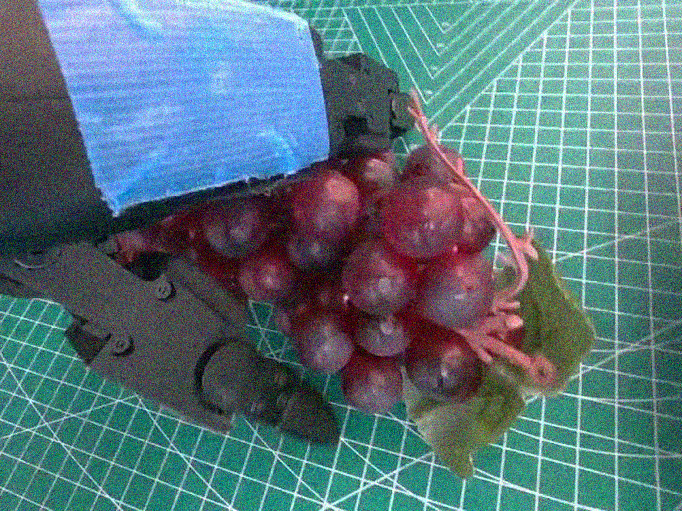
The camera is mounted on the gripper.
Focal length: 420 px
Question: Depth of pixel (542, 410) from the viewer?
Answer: Estimated at 11.7cm.

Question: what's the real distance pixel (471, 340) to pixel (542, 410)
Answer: ~4.0cm

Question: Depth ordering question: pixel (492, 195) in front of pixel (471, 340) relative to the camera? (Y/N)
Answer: N

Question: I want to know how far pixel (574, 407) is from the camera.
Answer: About 11.6cm from the camera.

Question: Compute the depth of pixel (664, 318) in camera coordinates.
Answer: Roughly 12.3cm from the viewpoint.

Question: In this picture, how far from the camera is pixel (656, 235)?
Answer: Approximately 13.6cm.

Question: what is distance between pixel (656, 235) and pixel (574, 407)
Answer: Estimated: 6.6cm.

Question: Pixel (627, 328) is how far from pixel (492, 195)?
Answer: About 6.2cm.

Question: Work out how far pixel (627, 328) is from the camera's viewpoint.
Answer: Roughly 12.4cm from the viewpoint.

